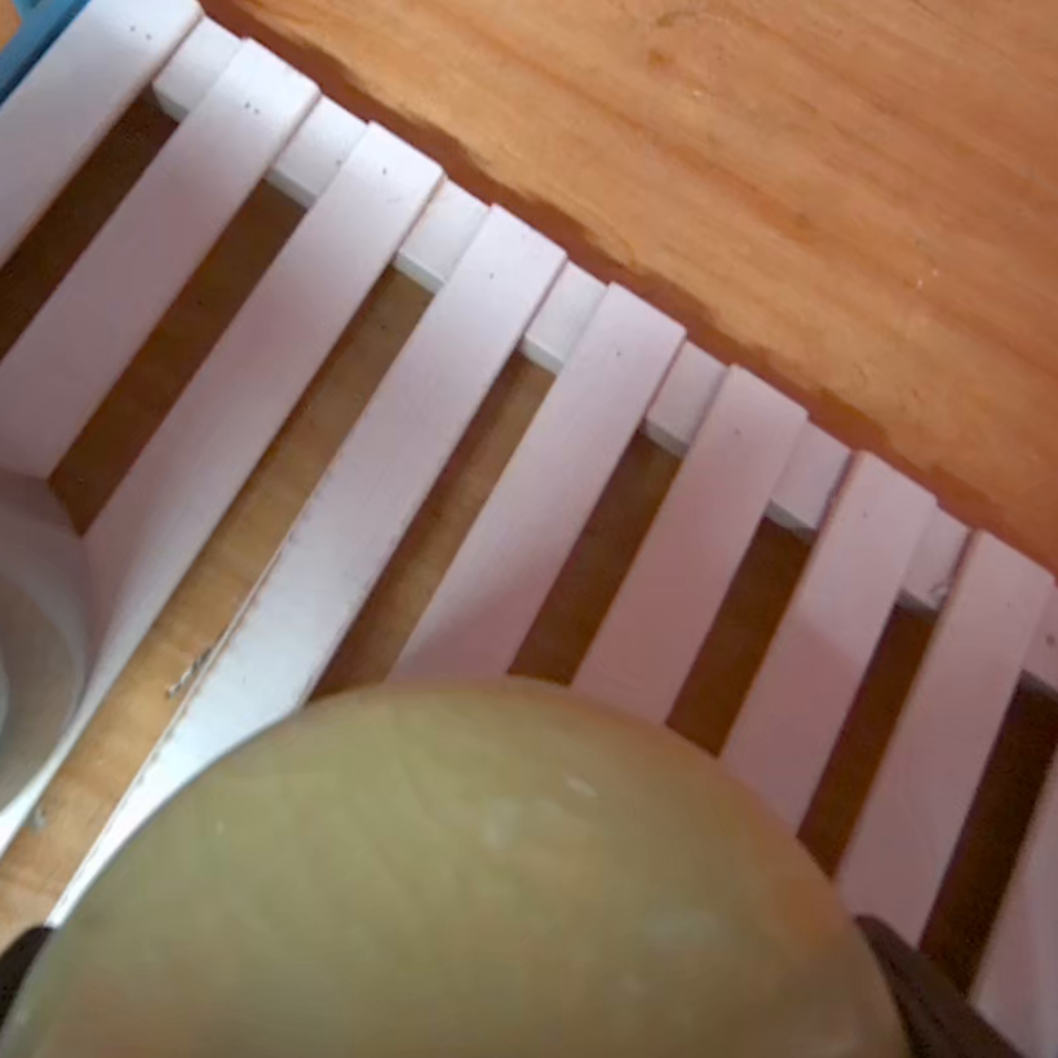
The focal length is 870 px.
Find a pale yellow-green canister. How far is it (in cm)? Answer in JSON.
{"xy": [448, 930], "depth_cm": 6.6}
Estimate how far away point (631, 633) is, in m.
0.18
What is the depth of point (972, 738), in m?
0.18
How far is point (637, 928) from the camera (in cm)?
6.8
